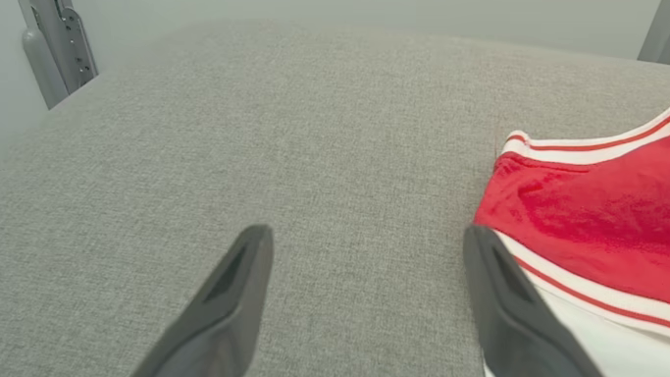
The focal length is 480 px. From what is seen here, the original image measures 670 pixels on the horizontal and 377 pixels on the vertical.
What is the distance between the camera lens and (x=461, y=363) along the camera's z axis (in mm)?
194

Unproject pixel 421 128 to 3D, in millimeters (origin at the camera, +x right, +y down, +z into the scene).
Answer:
(58, -40, 321)

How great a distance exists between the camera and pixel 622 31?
722 millimetres

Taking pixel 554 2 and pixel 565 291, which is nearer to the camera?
pixel 565 291

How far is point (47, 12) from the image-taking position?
820mm

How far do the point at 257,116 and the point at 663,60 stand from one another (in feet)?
2.33

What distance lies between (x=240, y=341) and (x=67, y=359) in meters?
0.16

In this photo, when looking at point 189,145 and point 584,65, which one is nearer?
point 189,145

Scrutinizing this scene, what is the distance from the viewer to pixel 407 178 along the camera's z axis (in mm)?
278

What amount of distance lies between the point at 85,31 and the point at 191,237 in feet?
2.73

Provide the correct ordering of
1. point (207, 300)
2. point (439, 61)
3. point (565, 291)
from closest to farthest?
1. point (207, 300)
2. point (565, 291)
3. point (439, 61)

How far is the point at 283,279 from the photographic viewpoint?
0.22m

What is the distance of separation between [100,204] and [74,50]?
751 millimetres

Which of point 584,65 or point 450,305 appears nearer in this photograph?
point 450,305

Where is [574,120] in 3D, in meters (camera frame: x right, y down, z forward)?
(0.168, -0.048, 0.333)

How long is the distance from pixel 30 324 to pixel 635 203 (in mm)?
287

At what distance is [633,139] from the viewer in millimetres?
296

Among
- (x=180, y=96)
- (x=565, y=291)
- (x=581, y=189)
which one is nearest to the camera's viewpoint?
(x=565, y=291)

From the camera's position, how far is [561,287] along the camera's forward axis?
0.678 ft

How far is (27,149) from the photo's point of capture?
0.32 metres

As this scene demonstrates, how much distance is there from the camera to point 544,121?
329 mm

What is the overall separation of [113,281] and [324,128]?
0.16 metres

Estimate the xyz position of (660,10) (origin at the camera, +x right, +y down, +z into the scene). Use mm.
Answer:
(483, -265, 695)
